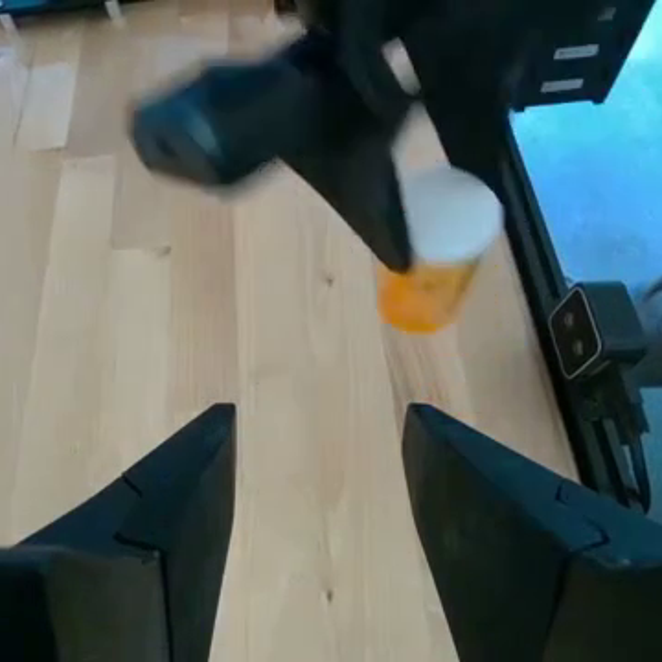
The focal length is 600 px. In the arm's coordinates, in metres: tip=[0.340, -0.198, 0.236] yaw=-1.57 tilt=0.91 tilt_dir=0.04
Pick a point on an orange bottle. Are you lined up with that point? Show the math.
Orange bottle: at (429, 276)
Where the gripper would land if lowered straight down: (310, 616)
Gap right in the picture ≈ 0.049 m
Gap up in the picture ≈ 0.100 m
Picture right, in the arm's axes = (cos(yaw), sin(yaw)) = (cos(-1.57), sin(-1.57)) = (0.001, -1.000)
Picture up, in the arm's axes = (-sin(yaw), cos(yaw)) = (1.000, 0.001)
Move = gap right × picture right + gap up × picture up = 0.049 × (0.001, -1.000) + 0.100 × (1.000, 0.001) = (0.100, -0.049) m
New position = tip + move = (0.340, -0.198) + (0.100, -0.049) = (0.440, -0.247) m
Length of the move = √(0.100² + (-0.049)²) = 0.111 m
Lined up (within 0.02 m)? 0.111 ≥ 0.02, so no
